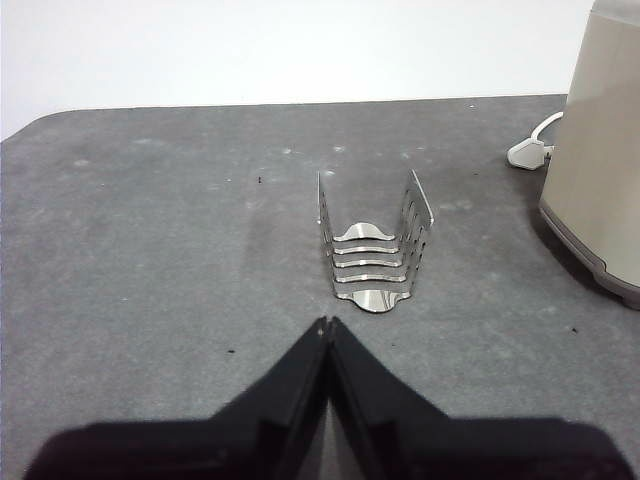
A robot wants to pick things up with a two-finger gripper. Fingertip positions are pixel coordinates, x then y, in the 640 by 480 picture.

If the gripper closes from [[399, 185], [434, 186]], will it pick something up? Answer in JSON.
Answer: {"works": false, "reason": "off_balance"}

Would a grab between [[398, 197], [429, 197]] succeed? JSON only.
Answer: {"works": true}

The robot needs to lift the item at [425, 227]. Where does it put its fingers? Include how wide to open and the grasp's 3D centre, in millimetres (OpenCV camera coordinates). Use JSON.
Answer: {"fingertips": [[402, 215], [442, 216]], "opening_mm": 35, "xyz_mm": [86, -23, 410]}

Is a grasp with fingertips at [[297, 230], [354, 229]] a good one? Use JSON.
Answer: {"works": true}

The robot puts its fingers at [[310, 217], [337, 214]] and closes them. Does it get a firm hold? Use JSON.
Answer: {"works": true}

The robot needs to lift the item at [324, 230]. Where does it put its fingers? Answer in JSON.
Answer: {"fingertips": [[308, 234], [343, 232]]}

